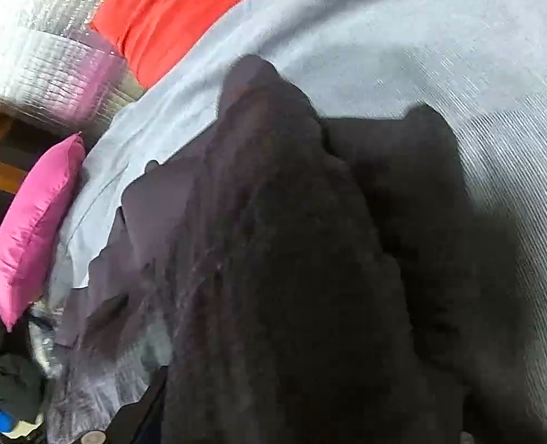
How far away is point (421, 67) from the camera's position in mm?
145

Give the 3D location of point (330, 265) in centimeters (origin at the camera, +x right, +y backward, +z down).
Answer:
(1.5, -9.0, 1.1)

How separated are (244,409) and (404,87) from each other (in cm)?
15.4

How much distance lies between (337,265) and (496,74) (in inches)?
4.44

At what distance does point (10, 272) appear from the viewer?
549mm

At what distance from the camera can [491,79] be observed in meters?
0.12

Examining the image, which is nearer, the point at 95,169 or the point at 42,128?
the point at 95,169

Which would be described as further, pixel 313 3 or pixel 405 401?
pixel 313 3

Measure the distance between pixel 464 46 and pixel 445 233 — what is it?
98mm

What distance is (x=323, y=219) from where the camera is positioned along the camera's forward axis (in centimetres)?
10.0

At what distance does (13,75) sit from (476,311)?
1158mm

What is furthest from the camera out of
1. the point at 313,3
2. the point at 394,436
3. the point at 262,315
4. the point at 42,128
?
the point at 42,128

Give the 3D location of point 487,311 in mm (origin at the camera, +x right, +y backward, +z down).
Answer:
(70, -92, 26)

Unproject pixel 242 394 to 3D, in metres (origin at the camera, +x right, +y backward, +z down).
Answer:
(-0.007, -0.072, 0.040)

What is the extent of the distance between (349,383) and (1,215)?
1268mm

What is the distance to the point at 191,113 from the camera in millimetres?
347

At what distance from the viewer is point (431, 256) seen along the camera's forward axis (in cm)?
10.5

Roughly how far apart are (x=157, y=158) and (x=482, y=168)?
0.37 metres

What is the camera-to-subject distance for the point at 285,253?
9.3 centimetres

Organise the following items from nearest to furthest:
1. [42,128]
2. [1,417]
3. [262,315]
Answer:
[262,315] < [1,417] < [42,128]

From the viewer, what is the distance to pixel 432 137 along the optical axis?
125mm

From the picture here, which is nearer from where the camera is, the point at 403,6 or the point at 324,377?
the point at 324,377

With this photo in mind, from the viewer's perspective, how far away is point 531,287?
0.08 metres
